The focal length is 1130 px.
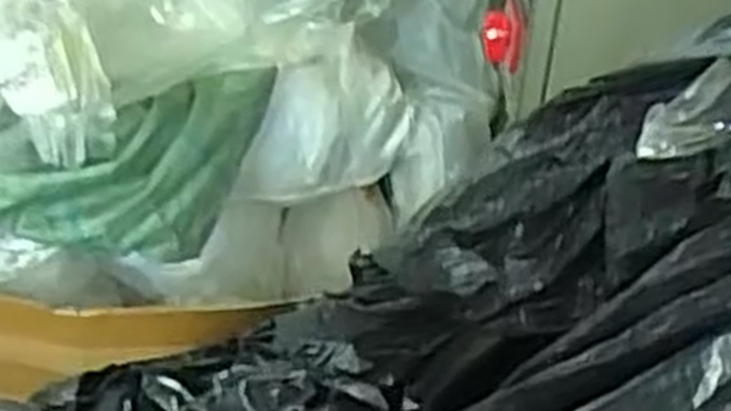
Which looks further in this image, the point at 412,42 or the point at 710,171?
the point at 412,42

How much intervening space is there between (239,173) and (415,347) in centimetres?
52.4

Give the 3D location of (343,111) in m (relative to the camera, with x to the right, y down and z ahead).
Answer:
(-0.027, -0.119, 1.428)

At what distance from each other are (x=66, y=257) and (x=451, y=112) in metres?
0.507

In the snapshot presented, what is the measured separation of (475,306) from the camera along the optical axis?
2.337 ft

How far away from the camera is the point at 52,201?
1195 millimetres

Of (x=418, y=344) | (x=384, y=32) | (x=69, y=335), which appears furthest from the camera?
(x=384, y=32)

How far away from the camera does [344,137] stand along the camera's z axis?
138.8 centimetres

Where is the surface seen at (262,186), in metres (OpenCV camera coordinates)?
(-0.122, -0.023, 1.376)

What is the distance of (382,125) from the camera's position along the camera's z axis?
4.768 ft

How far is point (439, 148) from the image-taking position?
4.859 feet

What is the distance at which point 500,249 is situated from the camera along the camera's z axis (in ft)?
2.280

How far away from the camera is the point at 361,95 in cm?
143.8

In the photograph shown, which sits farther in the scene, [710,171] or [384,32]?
[384,32]

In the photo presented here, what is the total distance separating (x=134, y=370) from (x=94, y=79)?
285 millimetres

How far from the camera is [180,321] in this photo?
126.1cm

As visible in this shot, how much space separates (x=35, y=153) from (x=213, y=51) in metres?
0.206

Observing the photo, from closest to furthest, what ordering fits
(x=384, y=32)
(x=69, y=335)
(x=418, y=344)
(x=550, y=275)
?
(x=550, y=275) → (x=418, y=344) → (x=69, y=335) → (x=384, y=32)

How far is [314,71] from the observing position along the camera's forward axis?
53.43 inches

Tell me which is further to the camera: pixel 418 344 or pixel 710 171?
pixel 418 344

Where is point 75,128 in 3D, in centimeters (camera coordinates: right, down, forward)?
(-27.1, -7.3, 109.5)

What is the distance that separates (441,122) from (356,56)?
0.479ft

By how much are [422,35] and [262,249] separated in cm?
34.2
